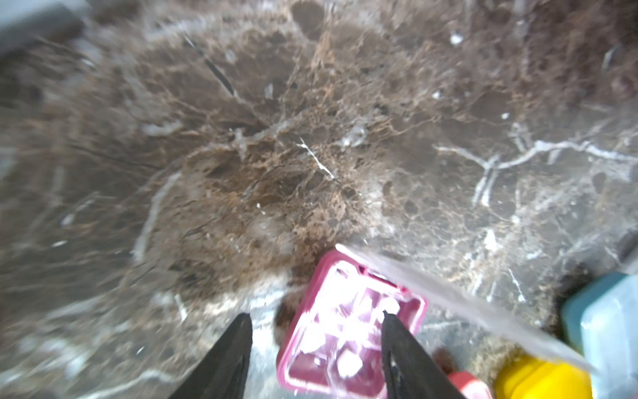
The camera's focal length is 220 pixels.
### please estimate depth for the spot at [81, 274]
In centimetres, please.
9.4 centimetres

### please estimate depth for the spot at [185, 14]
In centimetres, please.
9.2 centimetres

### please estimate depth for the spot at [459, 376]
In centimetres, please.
14.7 centimetres

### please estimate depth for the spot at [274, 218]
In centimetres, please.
11.3 centimetres

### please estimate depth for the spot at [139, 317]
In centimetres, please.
10.2 centimetres

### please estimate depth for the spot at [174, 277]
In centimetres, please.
10.4 centimetres

